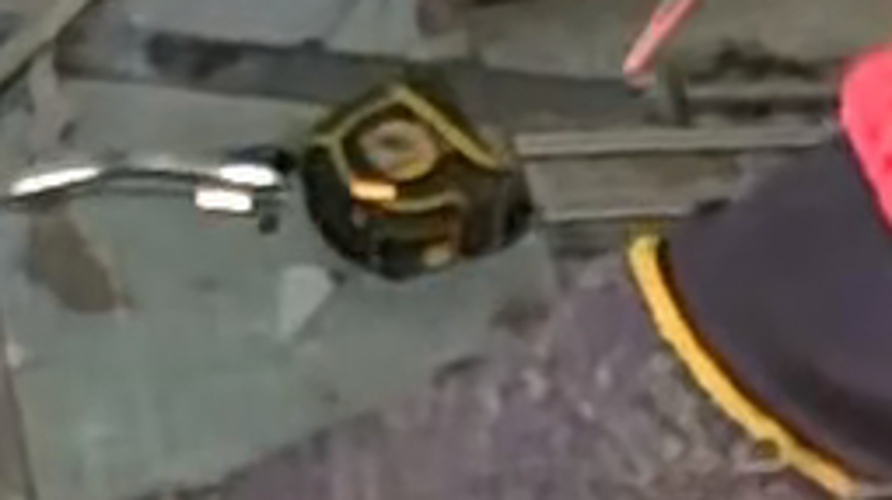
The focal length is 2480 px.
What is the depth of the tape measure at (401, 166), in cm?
96.4
